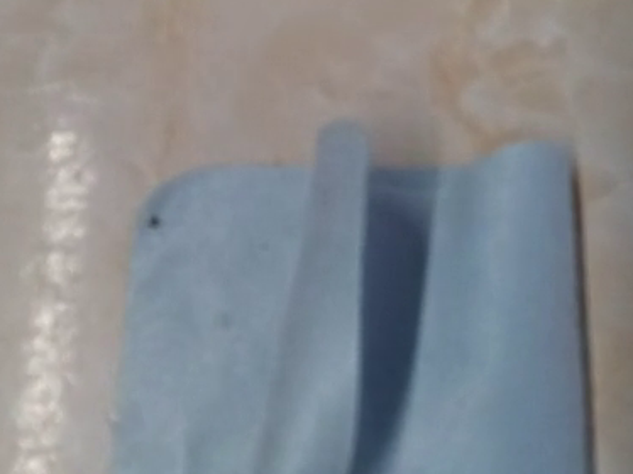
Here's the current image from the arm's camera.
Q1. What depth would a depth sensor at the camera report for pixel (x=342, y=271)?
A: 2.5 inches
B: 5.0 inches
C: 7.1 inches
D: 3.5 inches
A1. B: 5.0 inches

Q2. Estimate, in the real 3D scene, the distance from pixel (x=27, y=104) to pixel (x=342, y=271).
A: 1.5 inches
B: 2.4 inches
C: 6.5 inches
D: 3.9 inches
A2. B: 2.4 inches

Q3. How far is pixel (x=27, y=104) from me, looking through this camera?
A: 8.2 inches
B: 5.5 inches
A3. B: 5.5 inches

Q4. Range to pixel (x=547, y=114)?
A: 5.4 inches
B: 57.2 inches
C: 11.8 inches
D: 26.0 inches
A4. A: 5.4 inches

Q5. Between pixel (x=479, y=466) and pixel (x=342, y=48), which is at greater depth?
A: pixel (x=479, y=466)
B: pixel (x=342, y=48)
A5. B: pixel (x=342, y=48)

